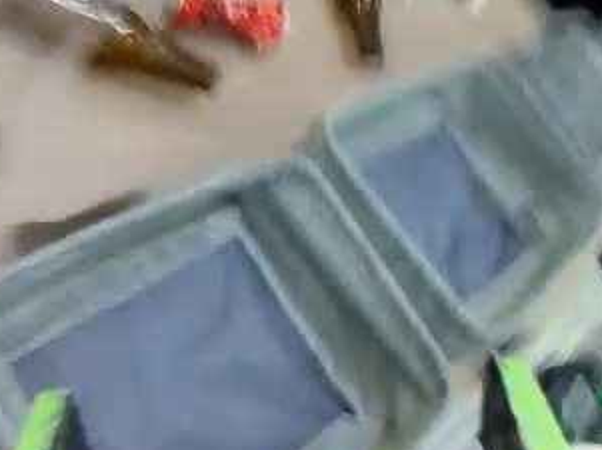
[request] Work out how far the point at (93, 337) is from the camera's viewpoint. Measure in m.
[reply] The camera is 0.445m from the point at (93, 337).
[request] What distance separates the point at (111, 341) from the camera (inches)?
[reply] Estimated at 17.8in.
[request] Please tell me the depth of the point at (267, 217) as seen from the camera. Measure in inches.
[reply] It's roughly 21.6in from the lens.
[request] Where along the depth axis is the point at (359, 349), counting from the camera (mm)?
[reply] Roughly 537mm.
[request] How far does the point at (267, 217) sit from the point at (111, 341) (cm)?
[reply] Close to 15.9cm.
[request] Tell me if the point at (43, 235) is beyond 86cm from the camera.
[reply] Nope
